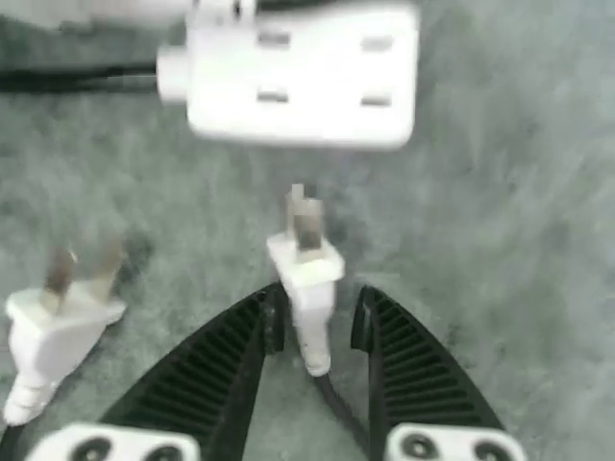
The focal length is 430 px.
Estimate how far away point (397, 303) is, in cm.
11.8
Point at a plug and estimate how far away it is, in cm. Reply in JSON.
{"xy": [61, 319], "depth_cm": 9.6}
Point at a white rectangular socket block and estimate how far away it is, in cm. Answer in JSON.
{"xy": [323, 76], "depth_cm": 9.3}
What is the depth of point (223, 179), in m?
0.112
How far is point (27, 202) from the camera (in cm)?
10.6
